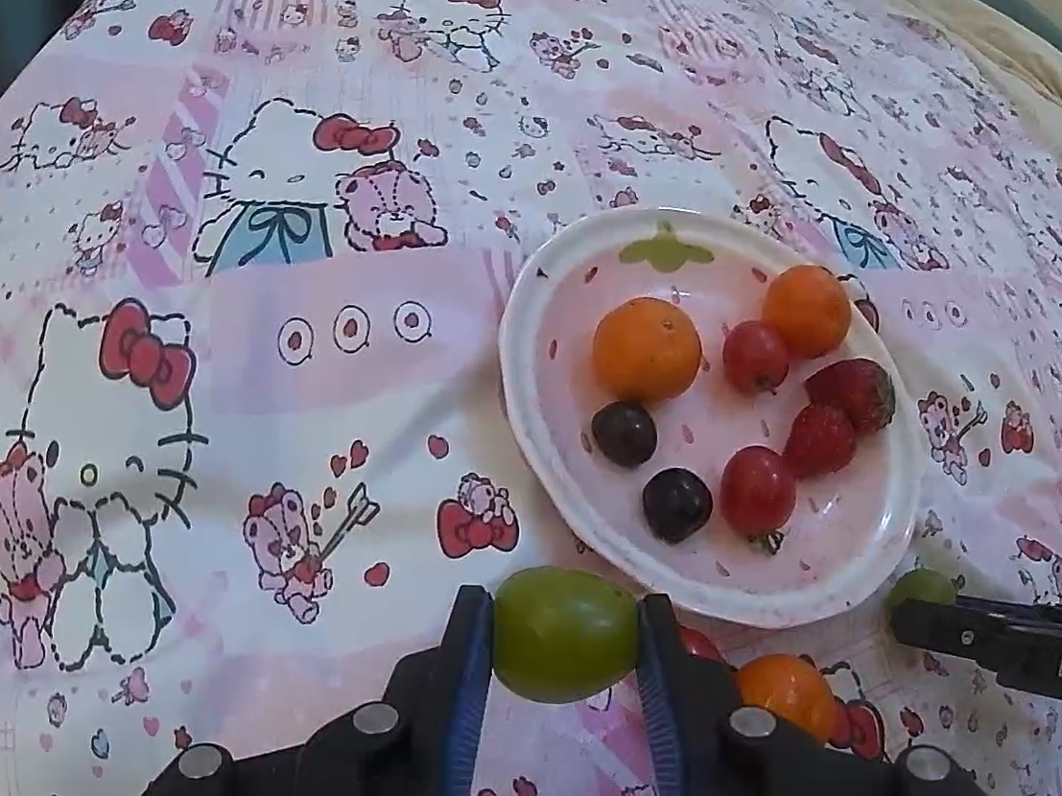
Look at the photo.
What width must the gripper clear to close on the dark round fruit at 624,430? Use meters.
Approximately 0.023 meters

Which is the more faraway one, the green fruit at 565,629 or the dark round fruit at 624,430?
The dark round fruit

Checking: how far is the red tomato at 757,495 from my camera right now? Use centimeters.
Approximately 21.4 centimeters

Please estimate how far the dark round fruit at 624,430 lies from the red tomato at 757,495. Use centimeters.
Approximately 5.6 centimeters

